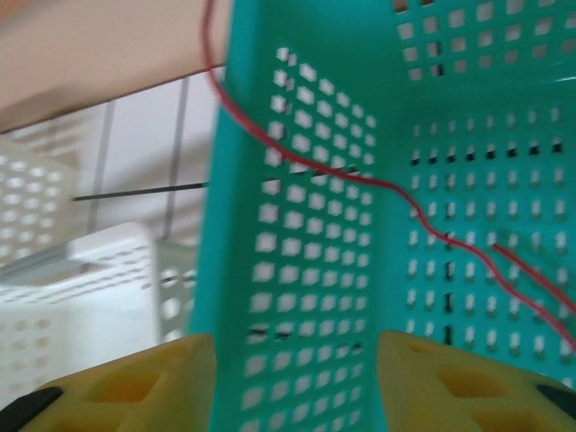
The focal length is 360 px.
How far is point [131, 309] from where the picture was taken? 27.3 cm
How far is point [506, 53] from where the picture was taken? 16.2 cm
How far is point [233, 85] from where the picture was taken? 12.4 cm
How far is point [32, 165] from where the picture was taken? 31.3 cm
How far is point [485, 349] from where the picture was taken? 16.1 cm
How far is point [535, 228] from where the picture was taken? 16.0 cm
